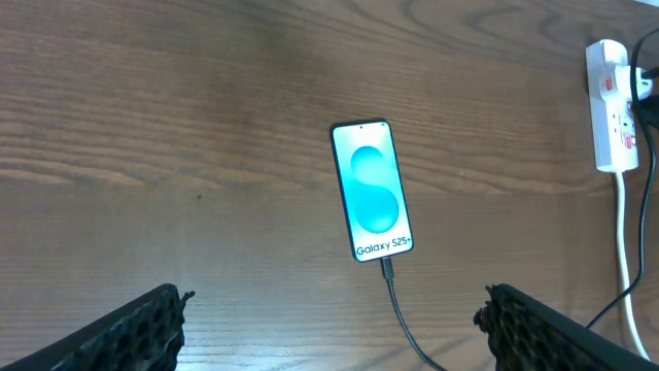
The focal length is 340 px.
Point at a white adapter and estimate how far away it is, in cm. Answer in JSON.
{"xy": [608, 65], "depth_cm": 50.2}
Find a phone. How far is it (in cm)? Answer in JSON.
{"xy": [362, 138], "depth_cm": 39.1}
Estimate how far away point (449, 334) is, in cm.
40.4
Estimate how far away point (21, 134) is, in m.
0.301
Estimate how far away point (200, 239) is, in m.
0.335
